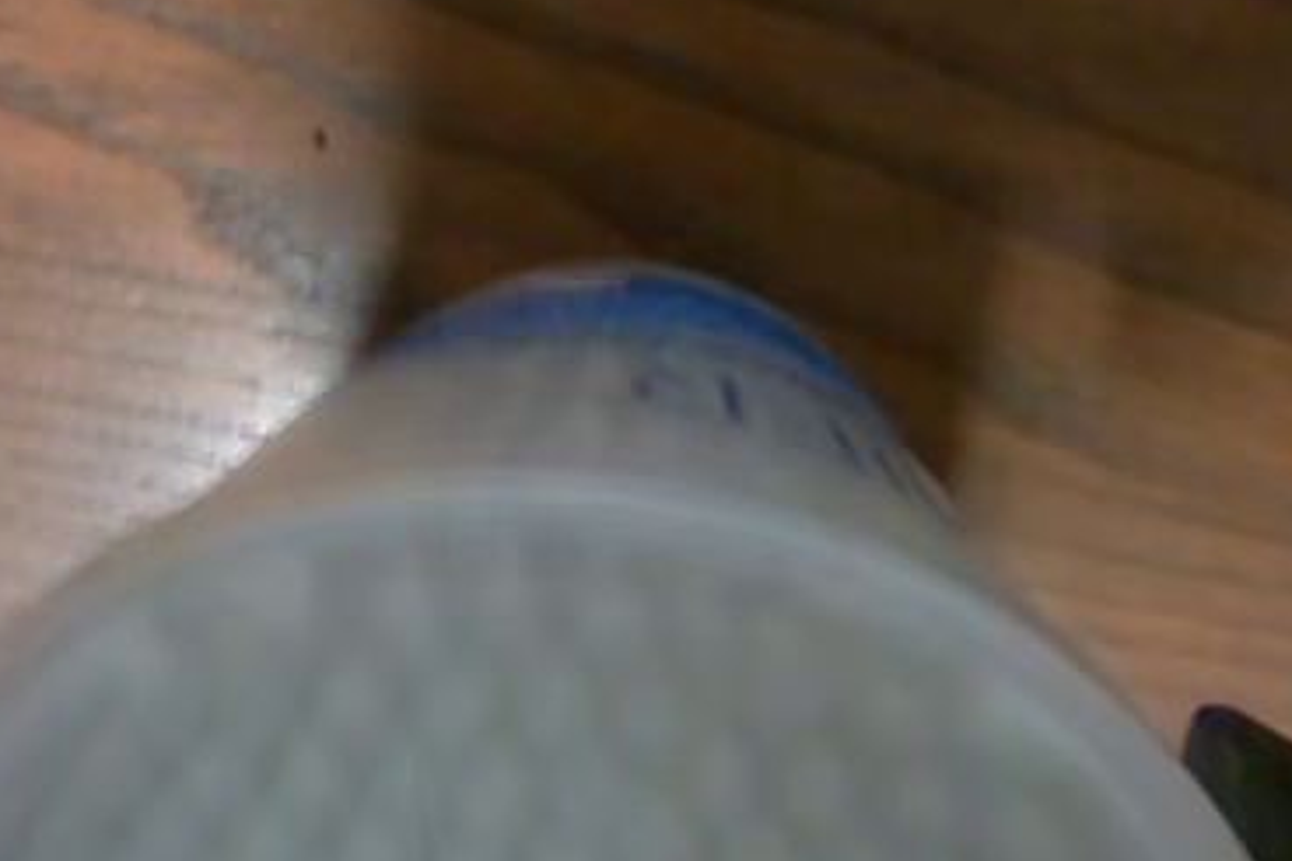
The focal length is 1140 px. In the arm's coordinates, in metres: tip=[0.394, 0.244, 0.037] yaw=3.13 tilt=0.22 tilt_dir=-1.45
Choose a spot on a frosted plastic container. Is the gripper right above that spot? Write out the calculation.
Frosted plastic container: pixel (554, 726)
Going straight down, the gripper lands at: (631, 609)
Error right in the picture ≈ -0.002 m
Error up in the picture ≈ 0.027 m, after correcting for the viewing angle (in raw pixels, the point is below the landing spot)
Picture right, in the arm's axes = (cos(yaw), sin(yaw)) = (cos(3.13), sin(3.13)) = (-1.000, 0.012)
Picture up, in the arm's axes = (-sin(yaw), cos(yaw)) = (-0.012, -1.000)
Move = error right · picture right + error up · picture up = -0.002 · (-1.000, 0.012) + 0.027 · (-0.012, -1.000) = (0.002, -0.027) m
Goal = tip + move = (0.394, 0.244) + (0.002, -0.027) = (0.396, 0.217) m
Distance to move = √(0.002² + (-0.027)²) = 0.027 m
Lined up (within 0.02 m)? 0.027 ≥ 0.02, so no
